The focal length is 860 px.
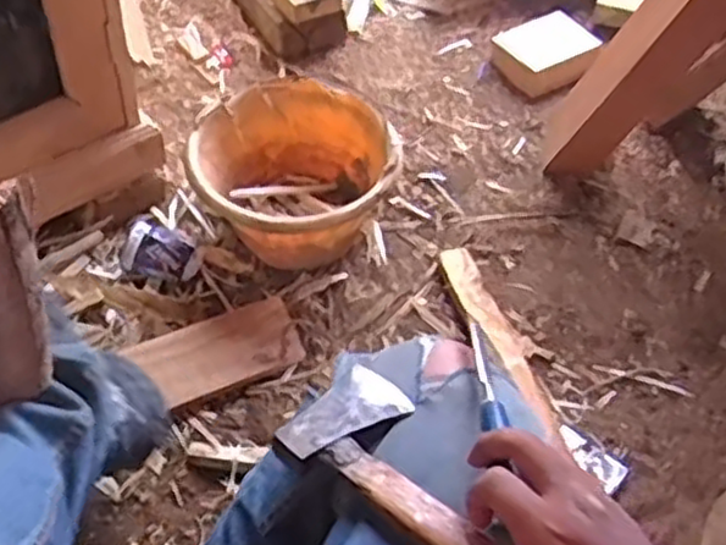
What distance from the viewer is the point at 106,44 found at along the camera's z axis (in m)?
0.980

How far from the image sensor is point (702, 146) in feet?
3.966

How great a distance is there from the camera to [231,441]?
0.959 meters

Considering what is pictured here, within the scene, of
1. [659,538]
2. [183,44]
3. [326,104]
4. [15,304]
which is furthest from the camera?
[183,44]

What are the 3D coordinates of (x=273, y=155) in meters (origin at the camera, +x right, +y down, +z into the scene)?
(-0.118, -0.155, 1.131)

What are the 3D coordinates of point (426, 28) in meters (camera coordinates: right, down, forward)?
(0.103, -0.399, 1.407)

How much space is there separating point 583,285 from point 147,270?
1.817 ft

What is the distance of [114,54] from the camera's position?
0.990 m

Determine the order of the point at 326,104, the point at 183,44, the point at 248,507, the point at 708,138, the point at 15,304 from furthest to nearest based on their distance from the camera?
the point at 183,44
the point at 708,138
the point at 326,104
the point at 248,507
the point at 15,304

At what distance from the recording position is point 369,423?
0.662 m

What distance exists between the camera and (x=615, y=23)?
53.74 inches

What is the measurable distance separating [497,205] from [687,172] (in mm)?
262

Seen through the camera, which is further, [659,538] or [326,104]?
[326,104]

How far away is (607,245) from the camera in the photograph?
3.676ft

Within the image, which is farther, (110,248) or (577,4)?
(577,4)

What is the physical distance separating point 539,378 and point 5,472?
62.5 centimetres

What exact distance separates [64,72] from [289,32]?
0.443 metres

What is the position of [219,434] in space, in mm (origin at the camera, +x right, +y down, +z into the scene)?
(-164, 184, 965)

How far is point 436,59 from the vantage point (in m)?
1.370

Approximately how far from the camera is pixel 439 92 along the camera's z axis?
130.2 cm

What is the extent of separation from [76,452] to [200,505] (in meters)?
0.241

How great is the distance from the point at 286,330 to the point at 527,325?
300 millimetres
